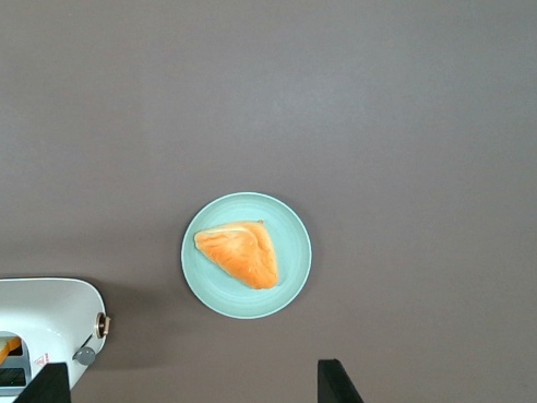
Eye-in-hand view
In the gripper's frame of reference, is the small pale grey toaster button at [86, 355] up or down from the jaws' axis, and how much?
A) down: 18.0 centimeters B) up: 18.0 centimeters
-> A
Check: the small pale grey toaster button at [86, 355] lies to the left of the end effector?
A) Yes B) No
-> A
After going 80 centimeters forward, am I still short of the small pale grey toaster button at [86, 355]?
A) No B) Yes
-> A
